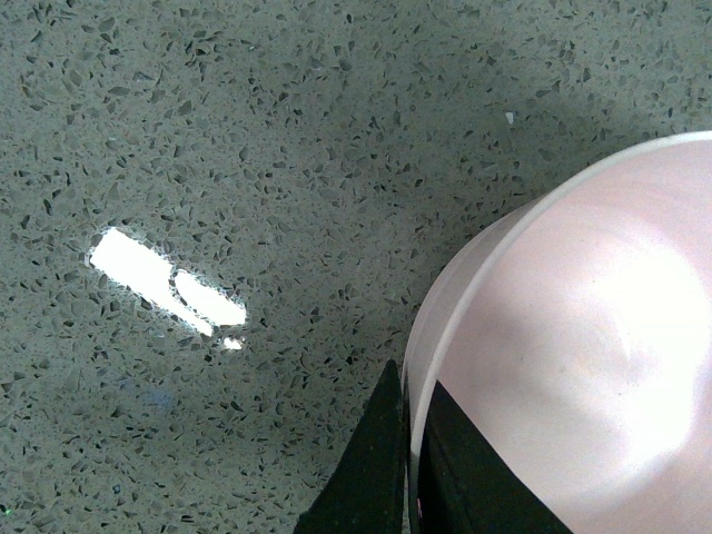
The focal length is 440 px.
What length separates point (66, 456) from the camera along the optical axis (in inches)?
4.45

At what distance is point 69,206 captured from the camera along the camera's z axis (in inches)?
4.16

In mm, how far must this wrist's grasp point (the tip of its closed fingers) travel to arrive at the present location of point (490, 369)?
40

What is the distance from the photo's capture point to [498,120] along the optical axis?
117 millimetres

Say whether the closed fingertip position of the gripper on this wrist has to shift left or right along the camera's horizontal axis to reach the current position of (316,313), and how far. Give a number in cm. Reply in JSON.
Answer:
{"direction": "left", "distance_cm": 1.8}

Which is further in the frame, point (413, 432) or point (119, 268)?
point (119, 268)

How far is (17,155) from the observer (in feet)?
0.337

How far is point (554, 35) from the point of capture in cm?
11.7

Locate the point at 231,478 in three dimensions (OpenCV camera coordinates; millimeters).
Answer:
(-34, 56, 120)

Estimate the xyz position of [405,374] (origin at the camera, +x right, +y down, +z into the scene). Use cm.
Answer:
(1.1, 2.3, 10.1)

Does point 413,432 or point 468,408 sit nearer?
point 413,432

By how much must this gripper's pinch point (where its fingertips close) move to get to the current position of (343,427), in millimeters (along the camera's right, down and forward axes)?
(-12, 20, 21)

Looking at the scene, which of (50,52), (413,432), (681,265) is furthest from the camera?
(681,265)

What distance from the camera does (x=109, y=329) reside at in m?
0.111

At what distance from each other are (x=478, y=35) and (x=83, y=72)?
3.83 inches

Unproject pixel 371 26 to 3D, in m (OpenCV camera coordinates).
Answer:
(0.004, -0.062, 0.110)

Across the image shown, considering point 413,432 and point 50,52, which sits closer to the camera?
point 413,432

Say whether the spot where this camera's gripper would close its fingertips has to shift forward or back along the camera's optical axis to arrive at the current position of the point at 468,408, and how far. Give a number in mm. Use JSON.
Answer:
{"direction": "forward", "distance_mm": 24}

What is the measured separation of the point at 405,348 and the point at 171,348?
0.202ft

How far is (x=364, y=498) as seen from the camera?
0.061 metres

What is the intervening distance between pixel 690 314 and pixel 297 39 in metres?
0.133

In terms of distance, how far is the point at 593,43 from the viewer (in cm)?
11.8

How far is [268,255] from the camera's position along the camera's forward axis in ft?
0.374

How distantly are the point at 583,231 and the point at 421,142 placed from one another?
0.050 m

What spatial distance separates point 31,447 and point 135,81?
0.095 metres

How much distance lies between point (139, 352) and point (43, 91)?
66 millimetres

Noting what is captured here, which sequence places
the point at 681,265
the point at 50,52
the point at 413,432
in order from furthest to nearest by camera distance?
the point at 681,265, the point at 50,52, the point at 413,432
